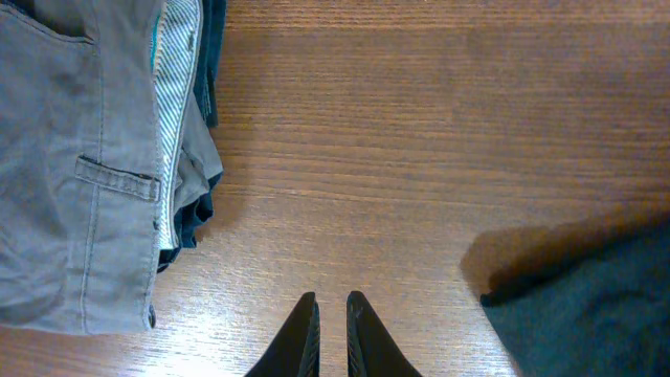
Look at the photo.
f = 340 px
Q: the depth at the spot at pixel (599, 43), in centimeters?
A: Roughly 18.6 cm from the viewpoint.
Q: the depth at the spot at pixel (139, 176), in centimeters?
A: Roughly 17.0 cm from the viewpoint.
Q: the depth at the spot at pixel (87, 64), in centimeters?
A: Roughly 16.1 cm from the viewpoint.
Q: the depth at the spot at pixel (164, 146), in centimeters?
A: Roughly 16.6 cm from the viewpoint.
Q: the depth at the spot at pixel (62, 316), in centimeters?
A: Roughly 18.9 cm from the viewpoint.
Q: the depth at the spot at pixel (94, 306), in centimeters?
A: Roughly 18.5 cm from the viewpoint.
